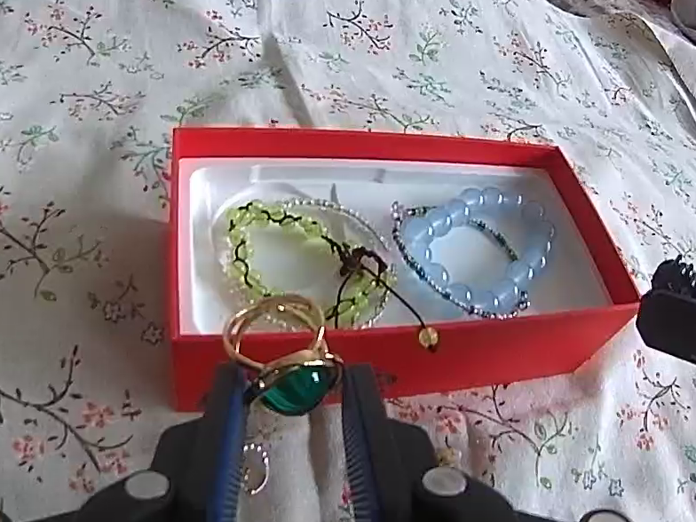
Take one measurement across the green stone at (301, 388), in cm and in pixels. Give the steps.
Physical size ~ 1.6 cm
Endpoints: (276, 412), (326, 366)
Size in pixels = sqrt((326 - 276)**2 + (412 - 366)**2) = 68 px
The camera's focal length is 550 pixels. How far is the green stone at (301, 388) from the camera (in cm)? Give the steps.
Depth = focal length * physical size / size in pixels = 550 * 1.6 / 68 = 12.9 cm
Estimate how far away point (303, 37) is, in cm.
38.7
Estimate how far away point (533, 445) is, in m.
0.19
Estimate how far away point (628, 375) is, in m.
0.22
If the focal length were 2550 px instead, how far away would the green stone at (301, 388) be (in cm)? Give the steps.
Depth = focal length * physical size / size in pixels = 2550 * 1.6 / 68 = 60.0 cm
